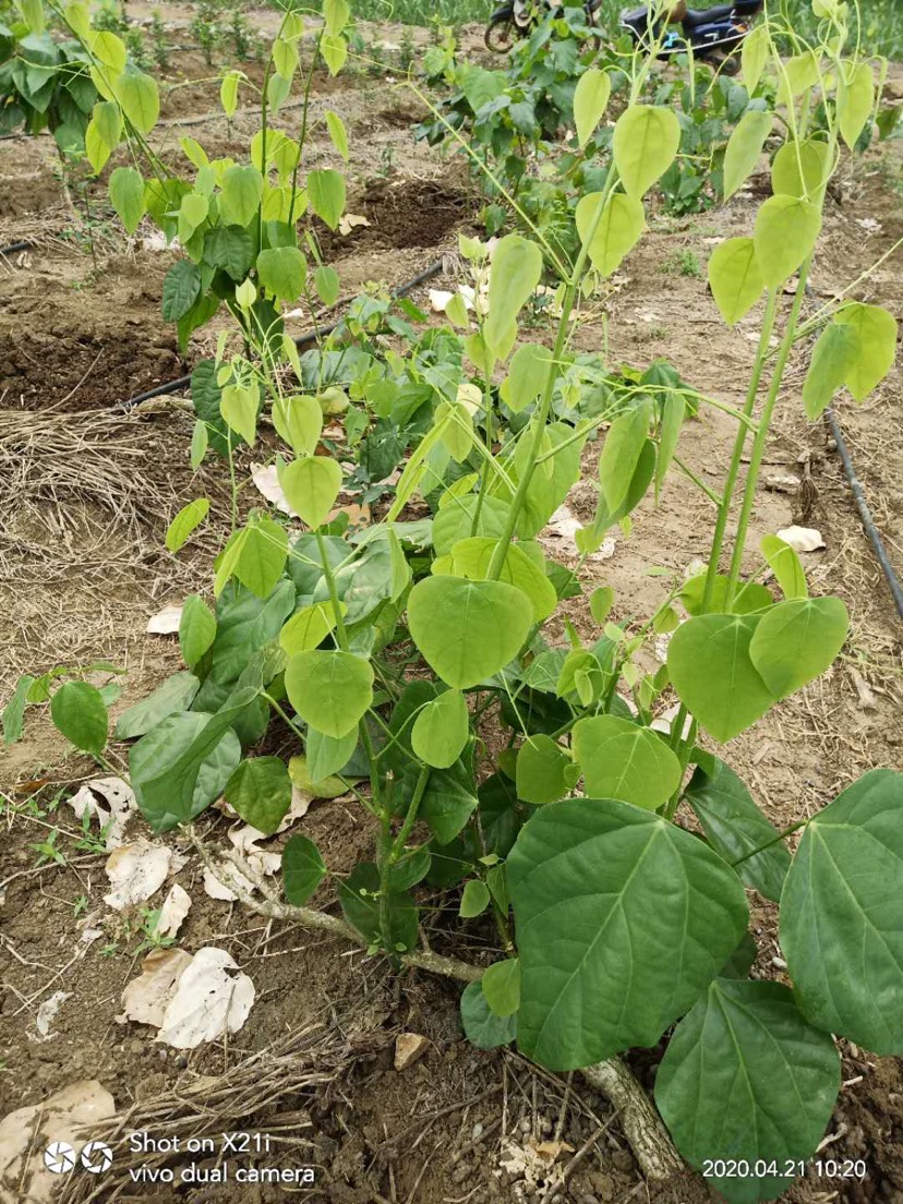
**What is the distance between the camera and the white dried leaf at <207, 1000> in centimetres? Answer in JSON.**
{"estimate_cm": 79.6}

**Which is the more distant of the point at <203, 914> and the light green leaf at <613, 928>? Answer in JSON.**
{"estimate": "point at <203, 914>"}

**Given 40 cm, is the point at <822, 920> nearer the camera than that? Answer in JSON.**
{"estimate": false}

